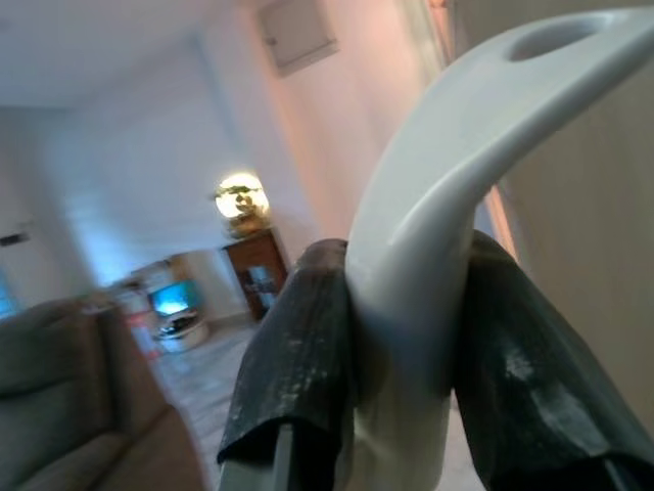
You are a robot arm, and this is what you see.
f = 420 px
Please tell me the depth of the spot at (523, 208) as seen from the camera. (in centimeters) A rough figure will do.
~79 cm.
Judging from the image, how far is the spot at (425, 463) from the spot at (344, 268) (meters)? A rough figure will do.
~0.05 m.
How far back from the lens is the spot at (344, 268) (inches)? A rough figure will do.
~3 in.
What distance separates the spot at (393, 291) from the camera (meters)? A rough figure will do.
~0.06 m.
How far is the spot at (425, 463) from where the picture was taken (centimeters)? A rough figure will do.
~9 cm.
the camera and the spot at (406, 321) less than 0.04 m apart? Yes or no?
No.
